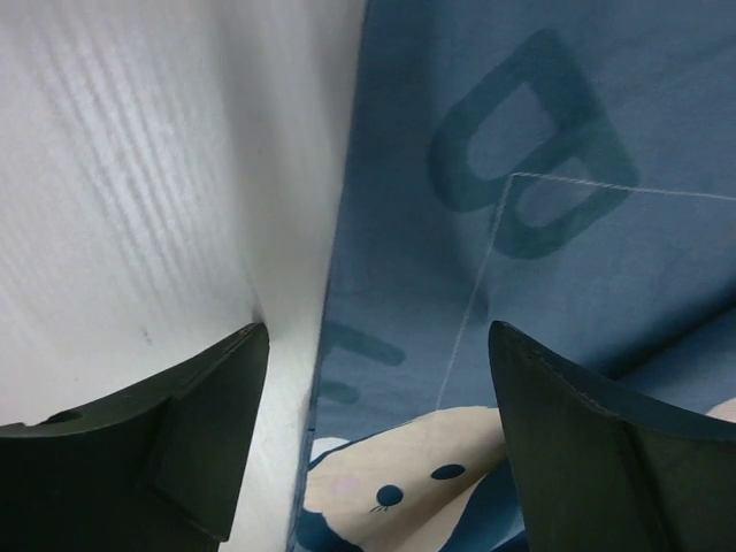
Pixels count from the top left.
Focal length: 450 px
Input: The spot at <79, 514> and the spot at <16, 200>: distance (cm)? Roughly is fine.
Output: approx. 9 cm
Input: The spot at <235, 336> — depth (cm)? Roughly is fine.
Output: approx. 13 cm
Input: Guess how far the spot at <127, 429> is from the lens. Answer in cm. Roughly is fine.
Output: approx. 7 cm
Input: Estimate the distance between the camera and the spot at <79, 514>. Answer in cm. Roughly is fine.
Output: approx. 6 cm
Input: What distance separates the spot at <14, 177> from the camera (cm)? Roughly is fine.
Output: approx. 11 cm
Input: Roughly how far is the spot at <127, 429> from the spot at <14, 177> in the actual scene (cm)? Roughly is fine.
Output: approx. 8 cm
